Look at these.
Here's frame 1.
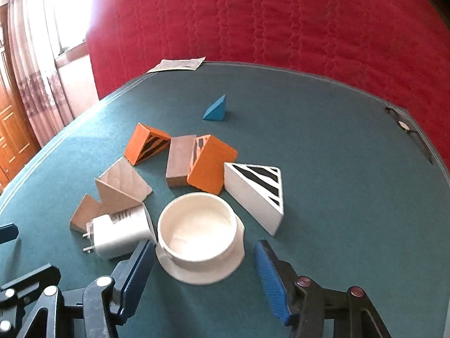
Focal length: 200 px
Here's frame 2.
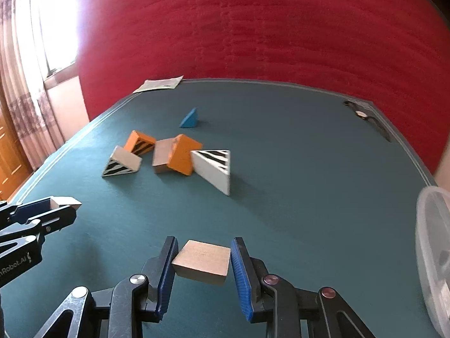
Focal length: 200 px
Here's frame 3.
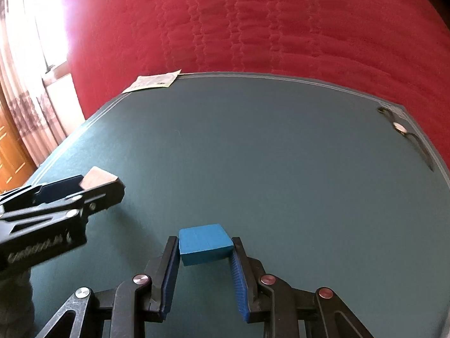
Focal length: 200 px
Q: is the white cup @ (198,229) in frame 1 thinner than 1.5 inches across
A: No
